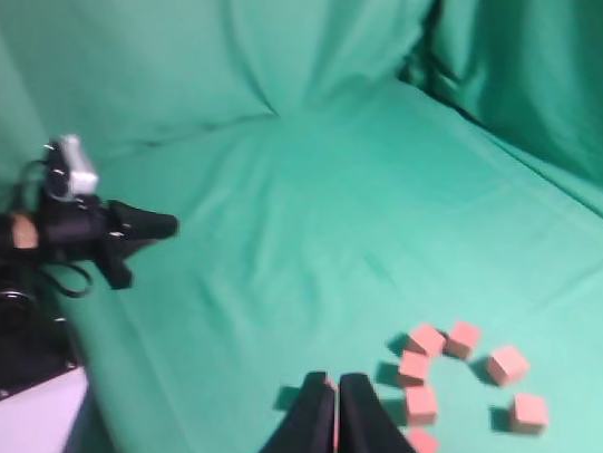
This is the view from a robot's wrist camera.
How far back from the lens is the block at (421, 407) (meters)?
0.562 meters.
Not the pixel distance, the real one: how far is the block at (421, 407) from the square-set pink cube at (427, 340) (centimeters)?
Best guess: 9.0 centimeters.
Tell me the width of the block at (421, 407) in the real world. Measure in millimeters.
My estimate is 32 millimeters.
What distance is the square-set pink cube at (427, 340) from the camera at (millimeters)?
Approximately 630 millimeters.
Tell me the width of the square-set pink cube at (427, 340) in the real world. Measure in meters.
Somewhere near 0.041 meters.
